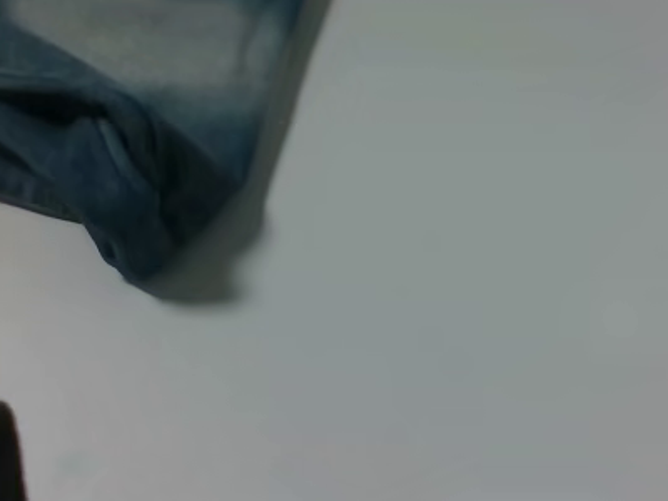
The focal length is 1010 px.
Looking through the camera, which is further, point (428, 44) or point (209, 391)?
point (428, 44)

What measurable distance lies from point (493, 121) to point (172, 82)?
16.4 centimetres

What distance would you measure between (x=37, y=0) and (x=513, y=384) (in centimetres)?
31.8

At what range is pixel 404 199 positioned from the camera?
48.3cm

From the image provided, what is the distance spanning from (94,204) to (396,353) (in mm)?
138

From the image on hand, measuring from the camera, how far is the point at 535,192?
19.15 inches

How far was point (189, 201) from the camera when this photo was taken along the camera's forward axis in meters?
0.448

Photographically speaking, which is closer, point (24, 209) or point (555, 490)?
point (555, 490)

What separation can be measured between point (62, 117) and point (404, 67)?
0.192 metres

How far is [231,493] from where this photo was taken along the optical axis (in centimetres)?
39.1

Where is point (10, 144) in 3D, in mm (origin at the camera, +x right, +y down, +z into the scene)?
(-138, -46, 444)

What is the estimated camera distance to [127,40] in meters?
0.531

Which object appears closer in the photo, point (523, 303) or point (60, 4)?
point (523, 303)

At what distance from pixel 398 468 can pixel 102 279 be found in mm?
156

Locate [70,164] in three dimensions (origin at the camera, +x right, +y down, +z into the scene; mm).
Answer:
(-107, -35, 421)

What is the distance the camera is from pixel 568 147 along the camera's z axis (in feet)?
1.656

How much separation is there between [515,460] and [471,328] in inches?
2.47

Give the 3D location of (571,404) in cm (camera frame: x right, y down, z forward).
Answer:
(9.7, 6.3, 41.3)

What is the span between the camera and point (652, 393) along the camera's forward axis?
0.417 m

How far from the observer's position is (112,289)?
0.450 m

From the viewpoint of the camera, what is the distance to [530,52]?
550 millimetres
